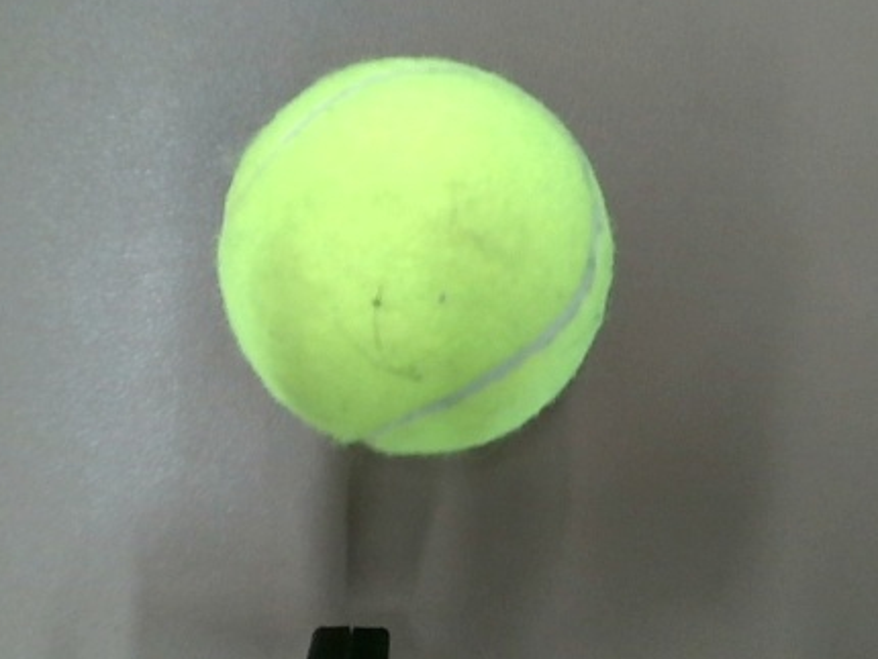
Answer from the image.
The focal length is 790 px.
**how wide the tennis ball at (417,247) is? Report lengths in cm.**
6.4

